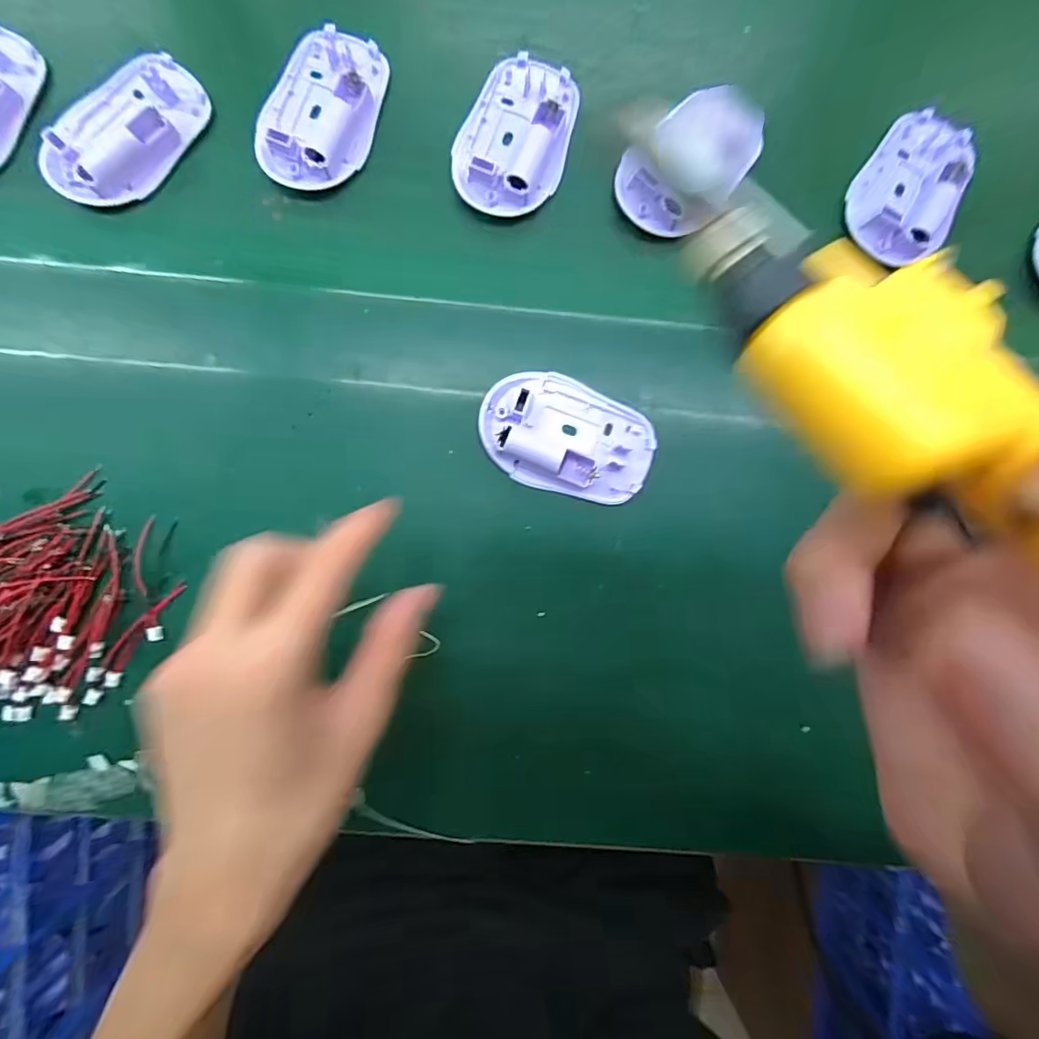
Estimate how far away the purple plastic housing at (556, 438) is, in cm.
29.2
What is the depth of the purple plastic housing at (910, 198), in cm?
30.7
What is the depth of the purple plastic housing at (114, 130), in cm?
29.0
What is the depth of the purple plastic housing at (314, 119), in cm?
29.4
